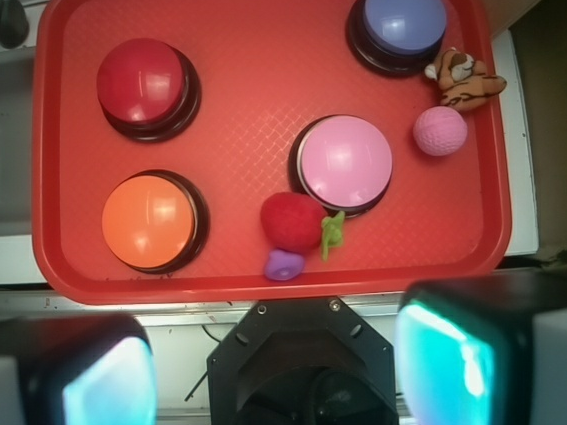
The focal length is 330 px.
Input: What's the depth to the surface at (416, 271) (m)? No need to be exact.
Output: about 0.28 meters
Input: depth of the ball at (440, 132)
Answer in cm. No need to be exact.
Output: about 27 centimeters
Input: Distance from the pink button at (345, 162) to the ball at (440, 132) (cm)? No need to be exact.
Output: about 9 centimeters
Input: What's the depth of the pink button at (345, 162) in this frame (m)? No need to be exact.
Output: about 0.25 meters
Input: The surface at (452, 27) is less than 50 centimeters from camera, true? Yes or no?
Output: yes
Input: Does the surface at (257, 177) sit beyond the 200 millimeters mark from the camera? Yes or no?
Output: yes
